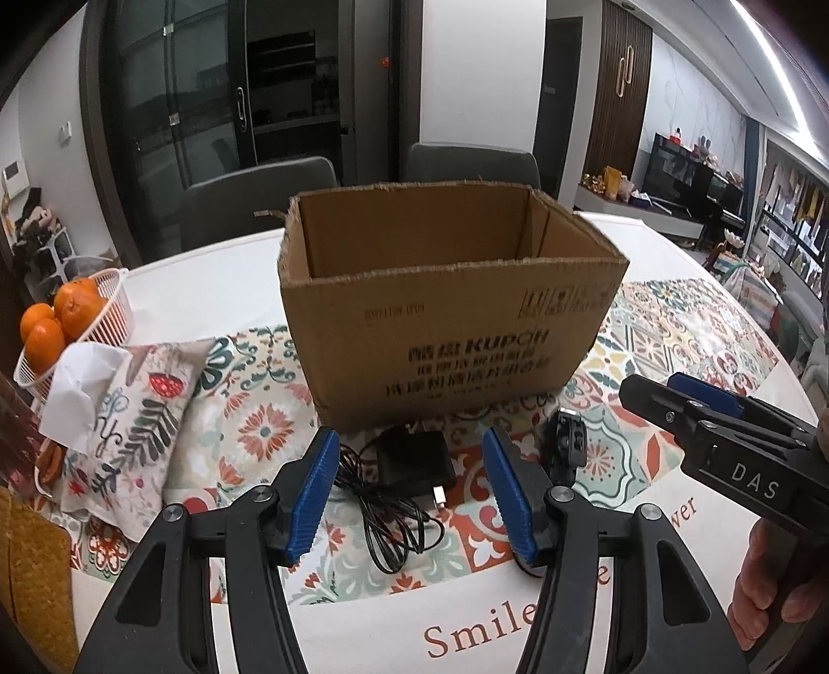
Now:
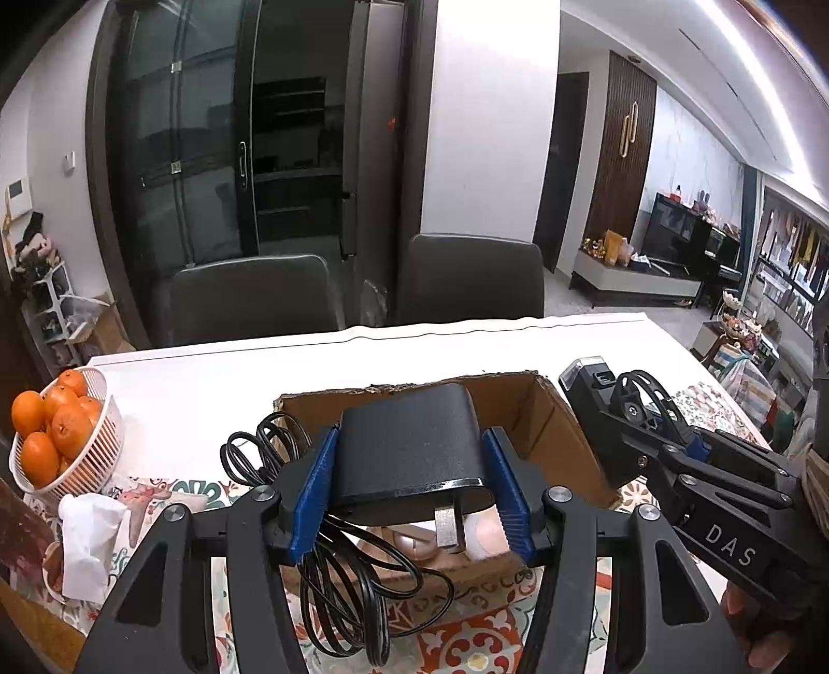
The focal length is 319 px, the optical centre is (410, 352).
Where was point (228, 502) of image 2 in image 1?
[234, 352]
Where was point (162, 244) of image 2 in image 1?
[163, 194]
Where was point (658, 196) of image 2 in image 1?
[658, 137]
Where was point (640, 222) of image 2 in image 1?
[639, 161]
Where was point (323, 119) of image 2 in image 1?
[314, 71]
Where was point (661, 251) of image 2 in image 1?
[663, 194]
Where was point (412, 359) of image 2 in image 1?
hidden
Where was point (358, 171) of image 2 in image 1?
[354, 108]
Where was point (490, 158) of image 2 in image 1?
[484, 89]
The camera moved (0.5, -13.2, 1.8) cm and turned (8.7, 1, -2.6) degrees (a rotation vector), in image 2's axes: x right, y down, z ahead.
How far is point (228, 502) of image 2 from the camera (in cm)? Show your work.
In image 1: (234, 352)
Lens distortion: too large to triangulate
Depth ≈ 29.3 cm
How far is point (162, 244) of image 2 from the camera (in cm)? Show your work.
In image 1: (163, 194)
Lens distortion: too large to triangulate
Depth ≈ 111.8 cm
